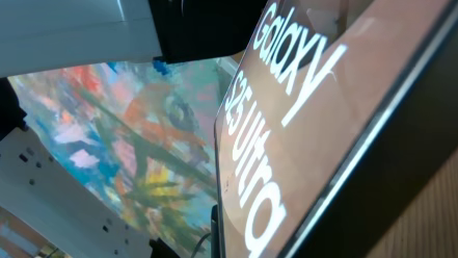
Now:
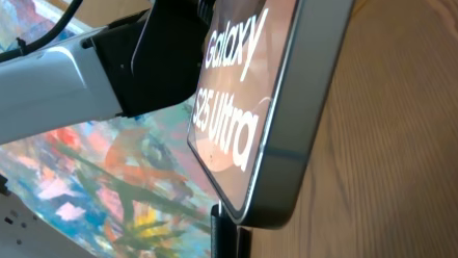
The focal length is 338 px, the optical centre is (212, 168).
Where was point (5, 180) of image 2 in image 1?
[24, 114]
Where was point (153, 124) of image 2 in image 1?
[180, 82]
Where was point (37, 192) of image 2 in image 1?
[54, 135]
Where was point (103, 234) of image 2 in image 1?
[113, 186]
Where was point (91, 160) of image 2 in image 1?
[112, 110]
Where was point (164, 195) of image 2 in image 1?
[180, 156]
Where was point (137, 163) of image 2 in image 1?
[157, 120]
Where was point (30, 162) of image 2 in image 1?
[50, 104]
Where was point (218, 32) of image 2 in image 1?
moved
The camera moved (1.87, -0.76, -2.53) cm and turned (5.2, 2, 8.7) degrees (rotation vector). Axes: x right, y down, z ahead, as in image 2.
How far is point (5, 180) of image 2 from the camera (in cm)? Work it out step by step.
Match in image 1: (24, 114)
Lens distortion: small
Corrected for the turn = (24, 114) rotated by (-5.2, -2, -8.7) degrees = (6, 174)
Shift in y = 174 - 180 = -6 px, too small to triangulate
Depth ≈ 33.0 cm
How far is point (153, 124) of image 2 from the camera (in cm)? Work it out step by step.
Match in image 1: (180, 82)
Lens distortion: small
Corrected for the turn = (180, 82) rotated by (-5.2, -2, -8.7) degrees = (159, 120)
Shift in x = 159 - 153 = 6 px, too small to triangulate
Depth ≈ 94.6 cm
